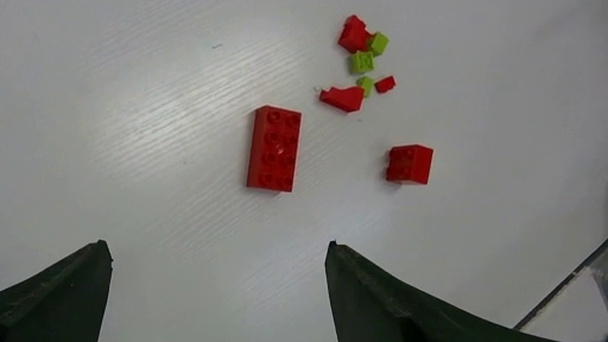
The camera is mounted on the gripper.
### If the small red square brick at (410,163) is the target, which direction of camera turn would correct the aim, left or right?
right

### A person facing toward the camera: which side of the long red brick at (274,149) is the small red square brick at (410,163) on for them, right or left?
left

